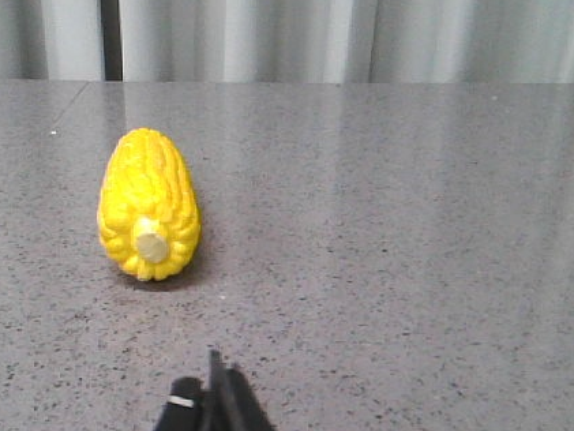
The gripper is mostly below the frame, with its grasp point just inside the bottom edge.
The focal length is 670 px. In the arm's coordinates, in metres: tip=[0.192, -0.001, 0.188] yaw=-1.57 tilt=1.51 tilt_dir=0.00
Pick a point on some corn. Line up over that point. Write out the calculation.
Corn: pixel (147, 203)
Going straight down, the gripper lands: below the picture
Error right in the picture ≈ -0.029 m
Error up in the picture ≈ 0.197 m
Picture right, in the arm's axes = (cos(yaw), sin(yaw)) = (cos(-1.57), sin(-1.57)) = (0.001, -1.000)
Picture up, in the arm's axes = (-sin(yaw), cos(yaw)) = (1.000, 0.001)
Move = error right · picture right + error up · picture up = -0.029 · (0.001, -1.000) + 0.197 · (1.000, 0.001) = (0.197, 0.029) m
New position = tip + move = (0.192, -0.001) + (0.197, 0.029) = (0.389, 0.028) m
Length of the move = √(0.197² + 0.029²) = 0.199 m
Lined up to begin with (within 0.02 m)? 0.199 ≥ 0.02, so no
